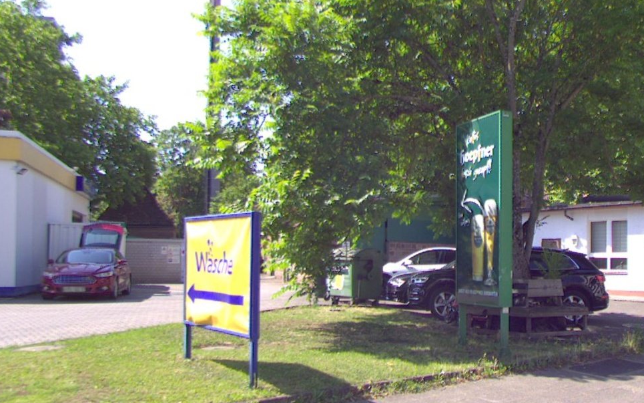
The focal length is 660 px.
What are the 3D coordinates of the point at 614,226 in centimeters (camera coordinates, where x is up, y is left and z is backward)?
(-82, -1060, -2278)

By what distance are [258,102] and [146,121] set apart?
141 ft

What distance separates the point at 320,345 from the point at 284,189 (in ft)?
6.79

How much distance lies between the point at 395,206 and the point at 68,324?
7.87m

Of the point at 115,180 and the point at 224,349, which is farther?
the point at 115,180

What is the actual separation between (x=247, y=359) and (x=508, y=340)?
4.37 metres

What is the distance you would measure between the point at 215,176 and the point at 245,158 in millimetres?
608

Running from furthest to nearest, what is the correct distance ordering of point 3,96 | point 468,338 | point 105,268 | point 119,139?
point 119,139 > point 3,96 > point 105,268 > point 468,338

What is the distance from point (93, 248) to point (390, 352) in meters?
14.7

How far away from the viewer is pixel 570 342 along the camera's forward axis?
390 inches

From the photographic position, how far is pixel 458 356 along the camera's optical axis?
839 cm

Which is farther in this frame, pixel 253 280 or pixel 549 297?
pixel 549 297

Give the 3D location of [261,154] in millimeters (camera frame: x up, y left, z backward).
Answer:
(621, 795, -9494)

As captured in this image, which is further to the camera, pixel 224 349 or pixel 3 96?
pixel 3 96

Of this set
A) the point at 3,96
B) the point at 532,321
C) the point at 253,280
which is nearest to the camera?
the point at 253,280

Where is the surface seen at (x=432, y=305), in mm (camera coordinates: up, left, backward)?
(-2178, -2413, -14254)

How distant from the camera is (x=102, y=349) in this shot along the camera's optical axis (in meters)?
8.69

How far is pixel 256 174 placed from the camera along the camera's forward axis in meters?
9.54

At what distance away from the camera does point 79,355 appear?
837 centimetres

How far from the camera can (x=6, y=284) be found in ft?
65.9

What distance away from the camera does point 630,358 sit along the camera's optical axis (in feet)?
29.0

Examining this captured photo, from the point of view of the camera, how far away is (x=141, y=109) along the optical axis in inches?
1970

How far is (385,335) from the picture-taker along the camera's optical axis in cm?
1036
